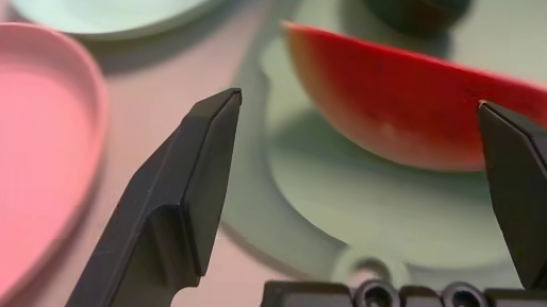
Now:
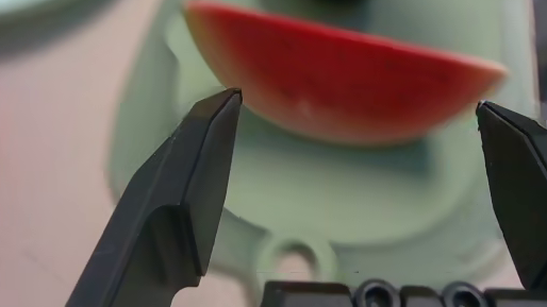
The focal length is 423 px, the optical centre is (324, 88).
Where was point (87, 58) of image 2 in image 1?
[192, 76]
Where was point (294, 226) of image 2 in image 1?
[369, 242]
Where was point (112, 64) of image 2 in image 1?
[212, 81]
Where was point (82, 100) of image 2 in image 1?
[185, 111]
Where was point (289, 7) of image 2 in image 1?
[374, 38]
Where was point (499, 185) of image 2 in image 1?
on the gripper
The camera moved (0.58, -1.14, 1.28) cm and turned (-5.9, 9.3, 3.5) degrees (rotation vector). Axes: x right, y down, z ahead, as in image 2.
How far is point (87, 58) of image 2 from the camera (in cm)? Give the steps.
In image 1: (192, 76)
Lens distortion: small
With the camera's turn undone = (192, 76) rotated by (5.9, -9.3, -3.5) degrees = (109, 41)
Shift in x = 109 - 87 = 22 px
Pixels from centre = 109 - 324 = -215 px
Depth = (focal length * move right - pixels from centre * move ahead) / shift = (423 * 0.58 - (-215) * 1.28) / 22 = (245.34 - (-275.2)) / 22 = 520.54 / 22 = 23.7 cm
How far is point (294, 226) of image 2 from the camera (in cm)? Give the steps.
In image 1: (369, 242)
Lens distortion: small
With the camera's turn undone = (369, 242) rotated by (5.9, -9.3, -3.5) degrees = (307, 193)
Shift in y = 193 - 226 = -33 px
Pixels from centre = 193 - 88 = 105 px
Depth = (focal length * move down - pixels from centre * move ahead) / shift = (423 * (-1.14) - 105 * 1.28) / (-33) = (-482.22 - 134.4) / (-33) = -616.62 / (-33) = 18.7 cm
